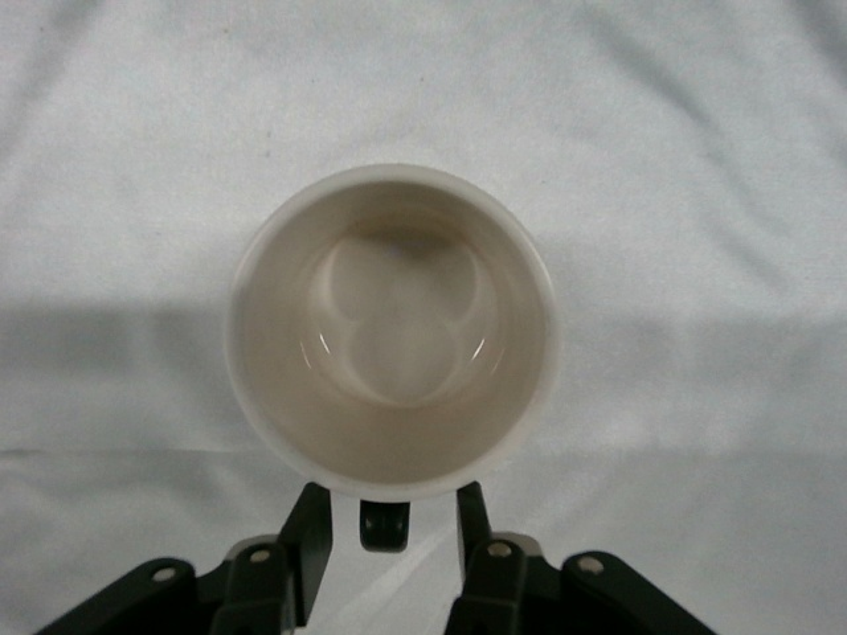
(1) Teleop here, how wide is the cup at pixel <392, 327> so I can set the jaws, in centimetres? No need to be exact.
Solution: Maybe 9 cm.
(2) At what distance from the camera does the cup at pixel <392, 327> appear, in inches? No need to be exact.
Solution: The camera is 9 in from the cup at pixel <392, 327>.
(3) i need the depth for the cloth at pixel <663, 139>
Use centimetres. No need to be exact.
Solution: The cloth at pixel <663, 139> sits about 22 cm away.
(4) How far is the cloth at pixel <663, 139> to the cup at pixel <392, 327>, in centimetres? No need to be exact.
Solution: Approximately 14 cm.
